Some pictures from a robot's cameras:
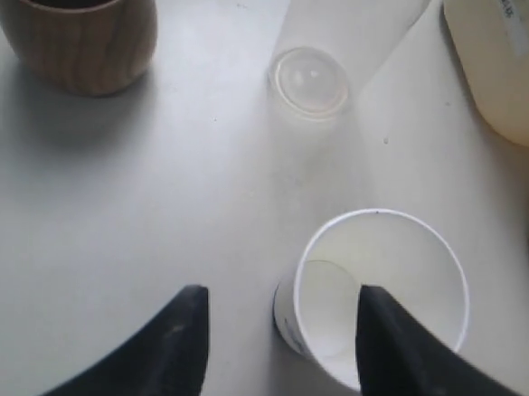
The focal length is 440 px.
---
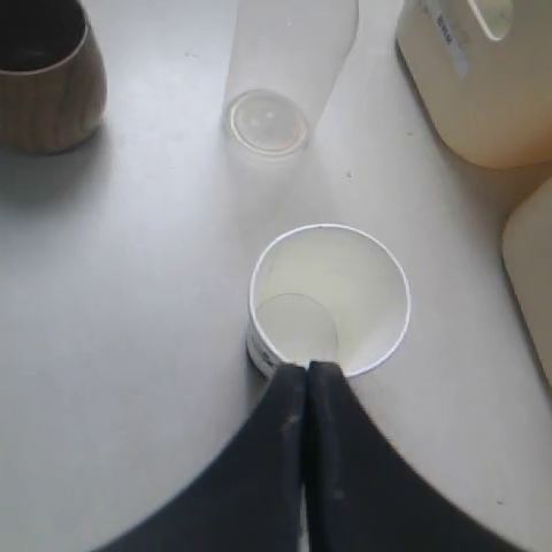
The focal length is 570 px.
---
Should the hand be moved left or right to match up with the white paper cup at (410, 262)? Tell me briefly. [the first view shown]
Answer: Right, no doubt.
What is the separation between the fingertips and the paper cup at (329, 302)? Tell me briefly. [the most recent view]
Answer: Roughly 0.207 m.
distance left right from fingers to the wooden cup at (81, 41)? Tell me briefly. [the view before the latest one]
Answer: Roughly 0.092 m to the left.
